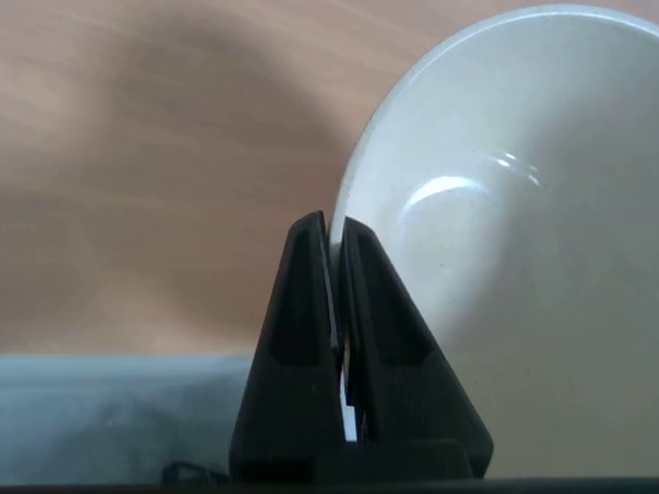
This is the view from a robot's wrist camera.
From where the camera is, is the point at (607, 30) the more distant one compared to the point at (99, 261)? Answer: no
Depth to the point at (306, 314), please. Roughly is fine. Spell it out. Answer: nine centimetres
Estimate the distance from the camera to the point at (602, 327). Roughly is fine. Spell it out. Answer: seventeen centimetres
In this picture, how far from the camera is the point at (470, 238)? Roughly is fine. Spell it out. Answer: seventeen centimetres
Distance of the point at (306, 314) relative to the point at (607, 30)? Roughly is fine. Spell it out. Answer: twelve centimetres
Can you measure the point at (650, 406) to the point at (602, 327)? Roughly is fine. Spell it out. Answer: three centimetres
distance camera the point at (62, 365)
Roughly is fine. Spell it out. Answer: fourteen centimetres
